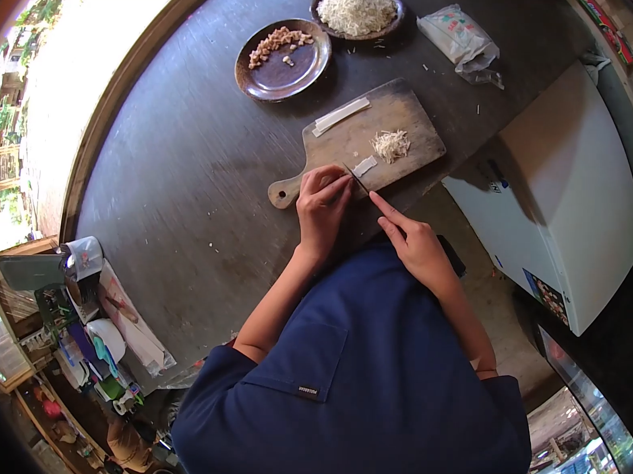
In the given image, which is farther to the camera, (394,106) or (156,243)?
(156,243)

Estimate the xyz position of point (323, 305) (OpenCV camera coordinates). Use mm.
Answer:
(9, 96, 338)

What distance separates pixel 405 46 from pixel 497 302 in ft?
5.430

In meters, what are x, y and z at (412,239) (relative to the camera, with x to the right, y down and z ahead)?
(0.139, 0.004, 0.341)

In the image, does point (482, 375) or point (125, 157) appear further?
point (125, 157)

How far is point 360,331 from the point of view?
0.901 feet

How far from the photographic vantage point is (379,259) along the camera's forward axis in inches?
16.37

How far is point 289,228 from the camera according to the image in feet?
1.543

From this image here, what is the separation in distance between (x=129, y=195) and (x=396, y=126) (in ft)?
2.351

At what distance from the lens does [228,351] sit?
0.338m

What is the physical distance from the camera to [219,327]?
0.577 metres

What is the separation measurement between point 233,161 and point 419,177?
361mm

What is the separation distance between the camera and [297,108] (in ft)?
1.376

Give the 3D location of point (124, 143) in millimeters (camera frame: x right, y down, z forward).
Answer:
(-585, -272, 534)

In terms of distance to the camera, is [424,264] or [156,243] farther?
[156,243]

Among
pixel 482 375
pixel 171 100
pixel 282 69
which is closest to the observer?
pixel 482 375

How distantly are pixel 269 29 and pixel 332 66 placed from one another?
0.164m

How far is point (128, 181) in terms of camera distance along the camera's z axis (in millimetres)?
557

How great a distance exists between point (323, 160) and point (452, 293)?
307 millimetres

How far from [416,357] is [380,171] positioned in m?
0.299

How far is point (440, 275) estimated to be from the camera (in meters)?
0.319

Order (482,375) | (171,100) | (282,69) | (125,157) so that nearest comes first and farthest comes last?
(482,375)
(282,69)
(171,100)
(125,157)

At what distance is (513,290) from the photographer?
48.15 inches
